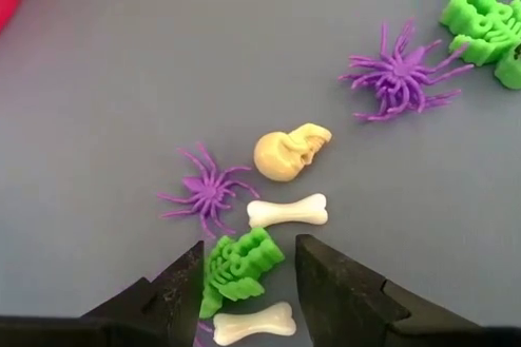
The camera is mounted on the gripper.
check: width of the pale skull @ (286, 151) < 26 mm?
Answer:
Yep.
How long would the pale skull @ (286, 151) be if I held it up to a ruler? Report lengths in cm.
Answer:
About 2 cm.
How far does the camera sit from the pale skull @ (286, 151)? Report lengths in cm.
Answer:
Maybe 11 cm.
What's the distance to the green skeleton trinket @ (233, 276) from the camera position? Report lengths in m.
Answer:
It's roughly 0.10 m from the lens.
